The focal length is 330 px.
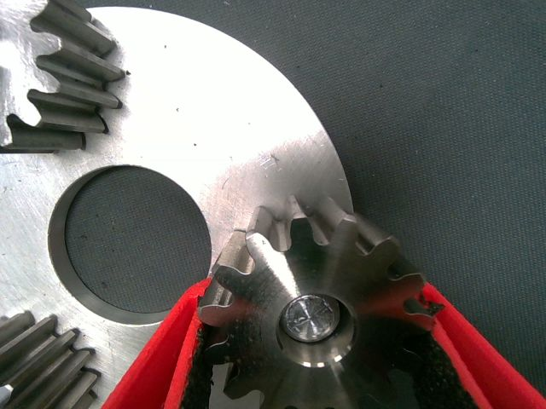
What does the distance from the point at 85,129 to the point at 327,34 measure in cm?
7.3

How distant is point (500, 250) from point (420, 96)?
5.8cm

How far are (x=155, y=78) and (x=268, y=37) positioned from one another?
3.5cm

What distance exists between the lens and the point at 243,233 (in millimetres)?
90

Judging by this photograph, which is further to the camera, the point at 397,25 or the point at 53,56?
the point at 397,25

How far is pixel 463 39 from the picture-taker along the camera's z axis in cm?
9.8

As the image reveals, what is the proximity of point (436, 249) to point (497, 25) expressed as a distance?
70 mm

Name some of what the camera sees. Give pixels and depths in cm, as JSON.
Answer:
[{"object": "round steel plate", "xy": [214, 112], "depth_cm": 9.3}, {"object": "larger gear", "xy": [311, 319], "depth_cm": 7.1}]

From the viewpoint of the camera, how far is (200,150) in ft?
0.312

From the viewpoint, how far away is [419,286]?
0.067 meters

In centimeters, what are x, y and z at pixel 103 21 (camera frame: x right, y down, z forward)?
(-4.8, -4.9, 8.9)

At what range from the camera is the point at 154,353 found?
2.51 inches

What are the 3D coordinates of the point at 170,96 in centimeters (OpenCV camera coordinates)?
(-3.1, -2.9, 9.3)

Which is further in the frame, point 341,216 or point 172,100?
point 172,100

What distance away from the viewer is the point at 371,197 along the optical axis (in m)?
0.104

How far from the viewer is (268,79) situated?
0.093 metres

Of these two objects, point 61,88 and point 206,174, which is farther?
point 206,174

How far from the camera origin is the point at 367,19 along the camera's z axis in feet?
0.319
